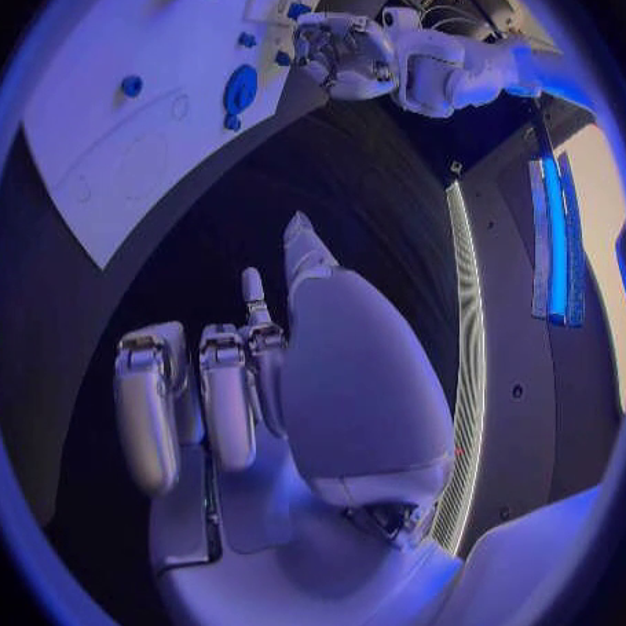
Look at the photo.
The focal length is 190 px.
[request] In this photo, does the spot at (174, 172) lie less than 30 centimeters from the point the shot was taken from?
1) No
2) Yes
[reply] 2
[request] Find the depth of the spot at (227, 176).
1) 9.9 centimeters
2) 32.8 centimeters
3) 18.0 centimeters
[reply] 2
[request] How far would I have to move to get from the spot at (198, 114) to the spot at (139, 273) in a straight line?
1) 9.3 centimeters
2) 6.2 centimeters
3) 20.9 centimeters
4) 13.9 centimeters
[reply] 3
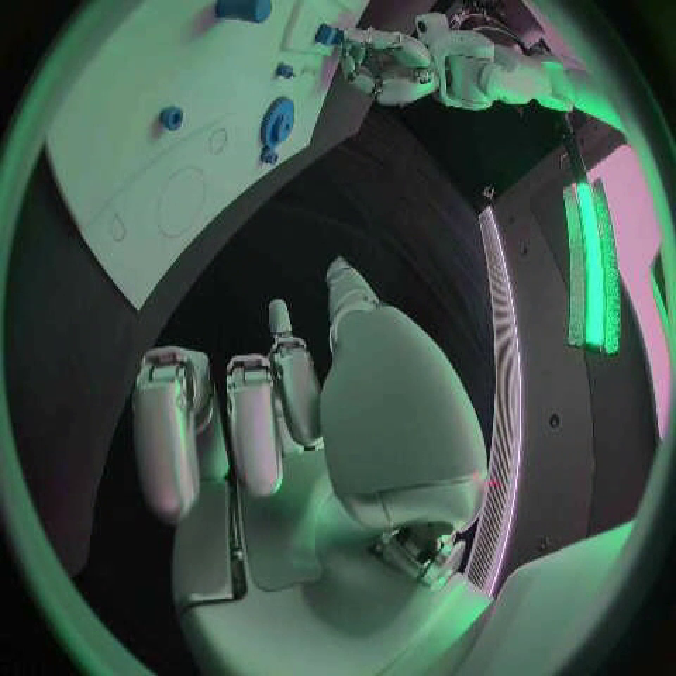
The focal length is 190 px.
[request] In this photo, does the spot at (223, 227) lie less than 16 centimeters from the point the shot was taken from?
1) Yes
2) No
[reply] 2
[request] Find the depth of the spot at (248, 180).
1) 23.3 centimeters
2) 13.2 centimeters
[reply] 1
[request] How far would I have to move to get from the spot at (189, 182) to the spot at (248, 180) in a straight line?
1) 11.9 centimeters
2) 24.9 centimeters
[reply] 1
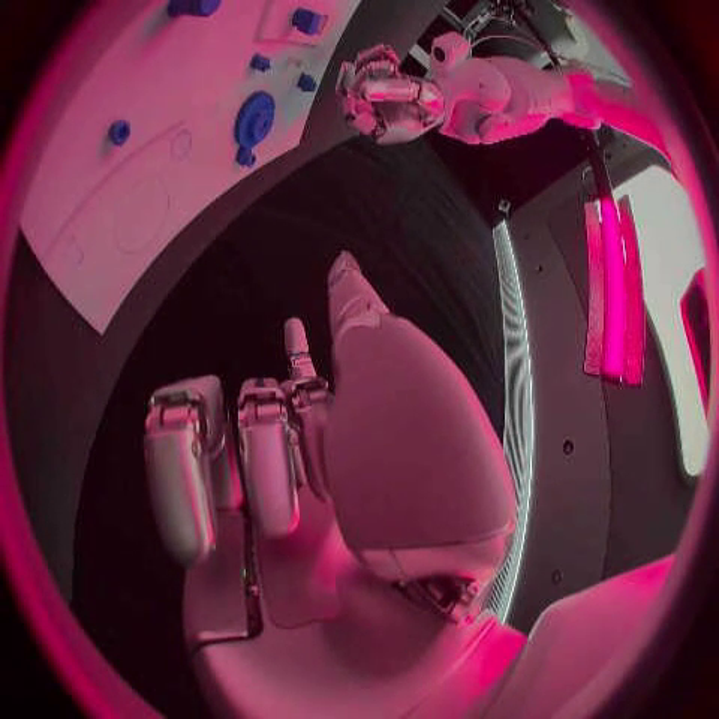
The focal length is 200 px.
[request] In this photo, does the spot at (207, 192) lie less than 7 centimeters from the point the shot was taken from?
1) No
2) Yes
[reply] 1
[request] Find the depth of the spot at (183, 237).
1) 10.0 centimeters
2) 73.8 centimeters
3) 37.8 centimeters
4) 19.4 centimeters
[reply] 4
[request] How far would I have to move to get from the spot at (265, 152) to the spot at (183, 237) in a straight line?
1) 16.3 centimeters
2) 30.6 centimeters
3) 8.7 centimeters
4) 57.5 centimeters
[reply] 1
